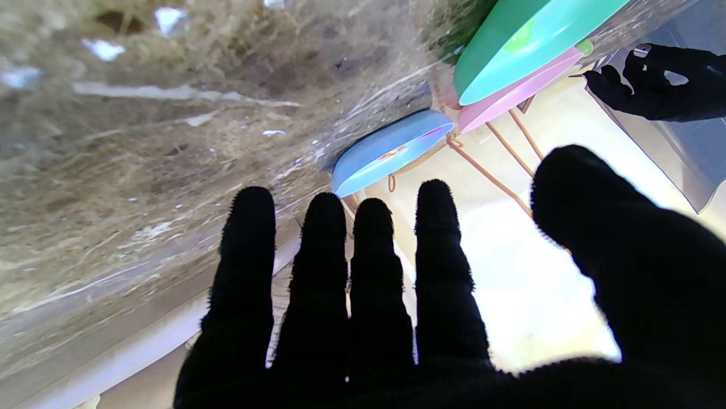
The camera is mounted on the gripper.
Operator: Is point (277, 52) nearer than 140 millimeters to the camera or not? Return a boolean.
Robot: true
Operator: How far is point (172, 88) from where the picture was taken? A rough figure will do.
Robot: 102 millimeters
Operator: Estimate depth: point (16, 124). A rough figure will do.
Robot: 83 millimeters
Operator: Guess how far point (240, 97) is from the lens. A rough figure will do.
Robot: 125 millimeters
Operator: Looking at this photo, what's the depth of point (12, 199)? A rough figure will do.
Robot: 108 millimeters
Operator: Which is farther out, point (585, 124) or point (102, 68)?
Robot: point (585, 124)
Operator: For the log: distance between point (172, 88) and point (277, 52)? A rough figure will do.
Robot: 38 millimeters
